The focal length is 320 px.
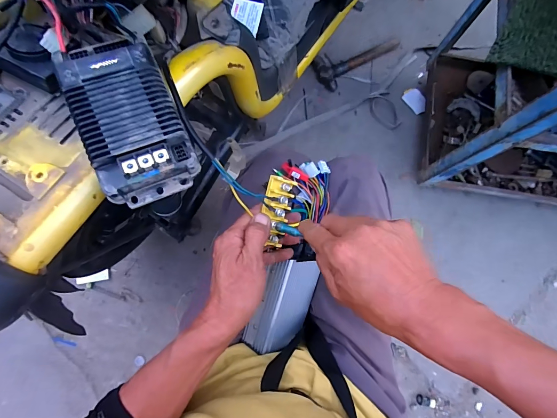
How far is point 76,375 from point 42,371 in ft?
0.24

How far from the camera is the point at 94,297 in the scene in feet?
2.68

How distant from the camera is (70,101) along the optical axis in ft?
0.93

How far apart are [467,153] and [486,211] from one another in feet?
1.14

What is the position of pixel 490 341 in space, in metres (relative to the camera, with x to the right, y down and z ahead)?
(0.155, 0.097, 0.233)

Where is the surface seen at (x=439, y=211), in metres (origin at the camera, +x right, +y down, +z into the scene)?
(0.477, 0.007, 0.943)

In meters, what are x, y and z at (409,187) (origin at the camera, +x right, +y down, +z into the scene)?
(0.393, -0.065, 0.954)

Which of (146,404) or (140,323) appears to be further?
(140,323)

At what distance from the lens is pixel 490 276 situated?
0.92 meters

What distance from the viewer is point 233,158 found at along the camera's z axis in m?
0.38

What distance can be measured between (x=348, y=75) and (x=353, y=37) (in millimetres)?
116

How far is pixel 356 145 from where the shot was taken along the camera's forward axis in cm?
97.3

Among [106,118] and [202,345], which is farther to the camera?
[202,345]

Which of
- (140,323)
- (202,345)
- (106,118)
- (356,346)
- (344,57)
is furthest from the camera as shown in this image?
(344,57)

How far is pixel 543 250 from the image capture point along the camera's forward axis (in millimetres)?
930

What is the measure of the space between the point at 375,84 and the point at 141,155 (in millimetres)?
865

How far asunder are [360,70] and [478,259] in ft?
2.19

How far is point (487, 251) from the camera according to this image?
0.92 metres

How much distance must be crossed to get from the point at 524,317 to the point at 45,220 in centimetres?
113.4

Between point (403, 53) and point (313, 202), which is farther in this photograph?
point (403, 53)

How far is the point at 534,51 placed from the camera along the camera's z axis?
1.830 feet

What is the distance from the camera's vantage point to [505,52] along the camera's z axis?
0.57m

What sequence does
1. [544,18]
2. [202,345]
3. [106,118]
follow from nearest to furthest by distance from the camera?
[106,118] < [202,345] < [544,18]
